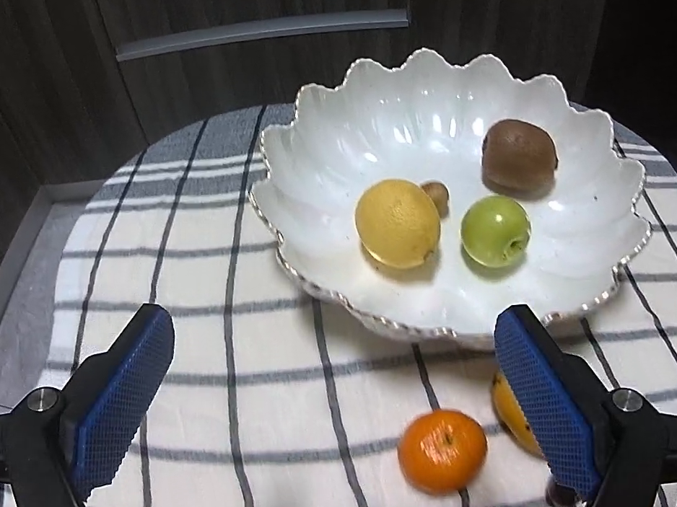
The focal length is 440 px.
- Of the lemon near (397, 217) or the small brown fruit near (521, 159), which one would someone be wrong to call the one on the left in this photo?
- The small brown fruit
- The arm sets a ruler down so it separates the small brown fruit near (521, 159) from the lemon. Which side of the ruler is the lemon on in the image, left or right?
- Left
- Should the operator aim the camera further left or right to push the green apple out of the frame sooner?
- Left
